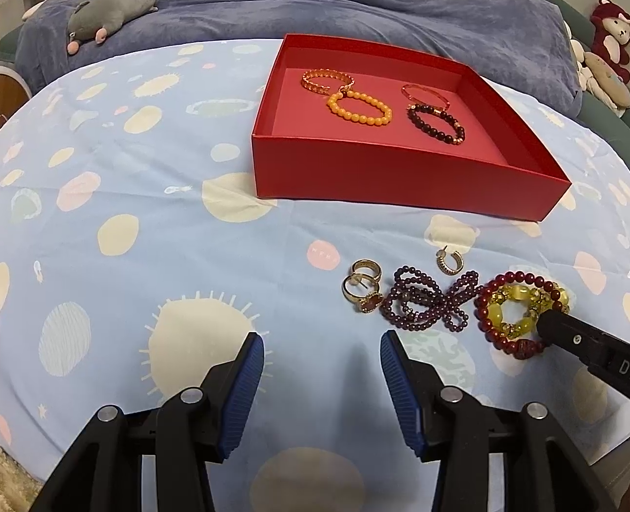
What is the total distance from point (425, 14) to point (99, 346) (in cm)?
138.7

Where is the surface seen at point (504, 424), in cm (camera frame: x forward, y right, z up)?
(6.3, 5.4, -4.8)

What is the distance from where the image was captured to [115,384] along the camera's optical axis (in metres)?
0.119

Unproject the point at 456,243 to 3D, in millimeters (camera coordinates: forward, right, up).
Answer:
(182, 93, 8)

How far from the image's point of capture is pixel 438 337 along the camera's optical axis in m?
0.150

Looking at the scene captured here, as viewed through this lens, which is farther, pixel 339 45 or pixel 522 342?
pixel 339 45

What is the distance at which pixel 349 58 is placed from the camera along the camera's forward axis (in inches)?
12.17

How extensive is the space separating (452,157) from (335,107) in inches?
5.62

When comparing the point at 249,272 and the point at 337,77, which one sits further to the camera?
the point at 337,77

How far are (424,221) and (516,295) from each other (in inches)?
3.16

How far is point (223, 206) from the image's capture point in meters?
0.186

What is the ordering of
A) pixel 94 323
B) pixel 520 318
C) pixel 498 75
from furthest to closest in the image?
pixel 498 75 > pixel 520 318 > pixel 94 323

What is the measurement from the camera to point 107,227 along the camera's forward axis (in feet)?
0.562

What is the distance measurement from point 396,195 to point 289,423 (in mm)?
149

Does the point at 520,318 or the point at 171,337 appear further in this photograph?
the point at 520,318

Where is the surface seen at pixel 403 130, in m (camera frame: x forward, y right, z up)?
(0.257, 0.083, 0.119)

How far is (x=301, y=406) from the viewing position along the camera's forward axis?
12.6 centimetres

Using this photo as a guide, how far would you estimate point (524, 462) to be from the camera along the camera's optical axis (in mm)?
47

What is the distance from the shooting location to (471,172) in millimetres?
168

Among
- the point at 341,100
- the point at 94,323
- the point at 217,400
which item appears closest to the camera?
the point at 217,400

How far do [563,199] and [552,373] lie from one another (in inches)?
8.16

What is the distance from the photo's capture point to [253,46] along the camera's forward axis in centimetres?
37.6

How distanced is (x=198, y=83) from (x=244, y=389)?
338mm
